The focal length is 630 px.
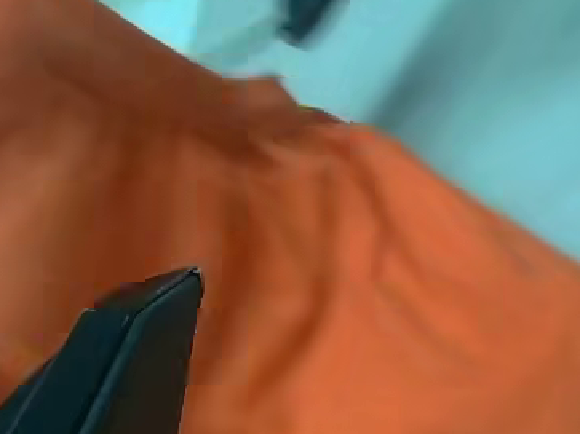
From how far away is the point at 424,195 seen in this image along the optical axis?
331 millimetres

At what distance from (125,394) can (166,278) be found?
0.03 meters

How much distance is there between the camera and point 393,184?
34.0 cm

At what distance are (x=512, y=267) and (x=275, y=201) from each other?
0.13 metres

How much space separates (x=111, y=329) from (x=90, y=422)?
0.01 meters

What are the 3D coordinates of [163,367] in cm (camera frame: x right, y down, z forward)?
(-1.7, 2.0, 8.4)

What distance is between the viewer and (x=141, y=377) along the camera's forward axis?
0.248ft

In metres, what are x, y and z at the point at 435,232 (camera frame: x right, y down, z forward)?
(0.075, 0.008, 0.323)

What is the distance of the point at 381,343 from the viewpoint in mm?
311

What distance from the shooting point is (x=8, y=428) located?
2.55 inches

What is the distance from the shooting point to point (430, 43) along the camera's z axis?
48.3cm

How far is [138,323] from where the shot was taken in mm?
77

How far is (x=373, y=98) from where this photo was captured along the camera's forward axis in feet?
1.54

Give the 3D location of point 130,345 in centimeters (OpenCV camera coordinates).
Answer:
(-1.8, 1.5, 7.4)

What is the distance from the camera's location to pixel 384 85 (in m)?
0.47
